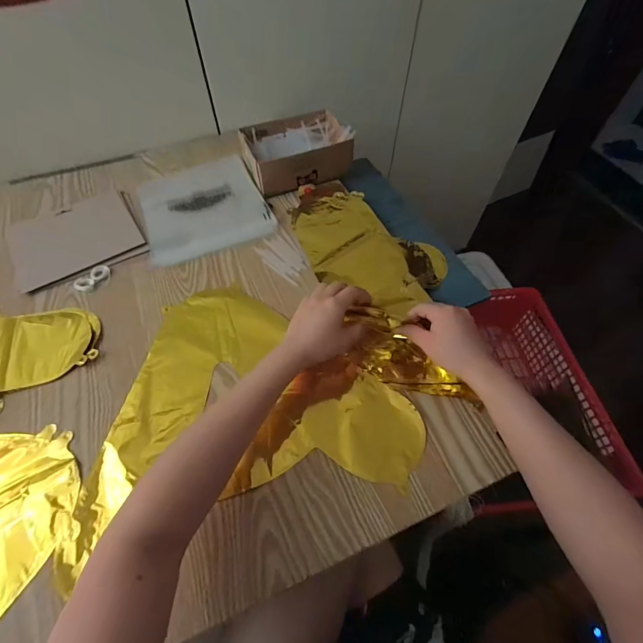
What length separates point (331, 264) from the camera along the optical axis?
55.6cm

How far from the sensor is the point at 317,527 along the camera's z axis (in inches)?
14.22

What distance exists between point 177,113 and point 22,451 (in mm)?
845

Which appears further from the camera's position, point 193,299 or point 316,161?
point 316,161

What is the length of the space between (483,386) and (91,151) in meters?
0.96

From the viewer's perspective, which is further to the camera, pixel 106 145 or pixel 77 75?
pixel 106 145

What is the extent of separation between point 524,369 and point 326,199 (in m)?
0.63

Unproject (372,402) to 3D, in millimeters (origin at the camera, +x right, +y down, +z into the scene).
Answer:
(60, 96, 422)

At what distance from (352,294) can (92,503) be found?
36.3 centimetres

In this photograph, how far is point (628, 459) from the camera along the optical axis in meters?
0.66

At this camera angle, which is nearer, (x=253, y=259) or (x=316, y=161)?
(x=253, y=259)

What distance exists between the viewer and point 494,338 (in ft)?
3.05

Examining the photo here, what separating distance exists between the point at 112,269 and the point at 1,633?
435 mm

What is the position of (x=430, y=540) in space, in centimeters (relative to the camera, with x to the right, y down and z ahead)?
(20.6, 41.5, 68.0)

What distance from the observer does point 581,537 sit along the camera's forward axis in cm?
29.8

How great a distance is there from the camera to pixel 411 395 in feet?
1.43

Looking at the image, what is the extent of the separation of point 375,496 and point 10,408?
1.496 ft

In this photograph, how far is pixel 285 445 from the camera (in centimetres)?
40.5

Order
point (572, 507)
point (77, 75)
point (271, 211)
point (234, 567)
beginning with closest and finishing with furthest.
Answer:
point (572, 507) → point (234, 567) → point (271, 211) → point (77, 75)

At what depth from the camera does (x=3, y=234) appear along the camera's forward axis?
57.8 centimetres

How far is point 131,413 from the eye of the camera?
422 millimetres

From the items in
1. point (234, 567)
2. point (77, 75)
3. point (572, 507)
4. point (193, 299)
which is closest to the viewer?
point (572, 507)

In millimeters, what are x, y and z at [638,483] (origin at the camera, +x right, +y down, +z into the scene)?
(567, 289, 655)
